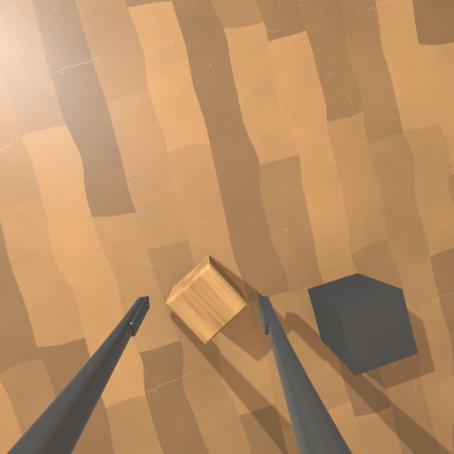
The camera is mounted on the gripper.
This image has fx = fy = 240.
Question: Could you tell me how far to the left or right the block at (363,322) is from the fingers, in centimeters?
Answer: 7.8 cm to the right

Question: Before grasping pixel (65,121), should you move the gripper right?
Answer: No

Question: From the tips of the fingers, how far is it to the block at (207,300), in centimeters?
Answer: 1.4 cm

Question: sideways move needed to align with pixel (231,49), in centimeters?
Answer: 1.6 cm to the right

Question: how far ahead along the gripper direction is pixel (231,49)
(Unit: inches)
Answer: 1.9 in

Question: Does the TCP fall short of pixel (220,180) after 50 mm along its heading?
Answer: No

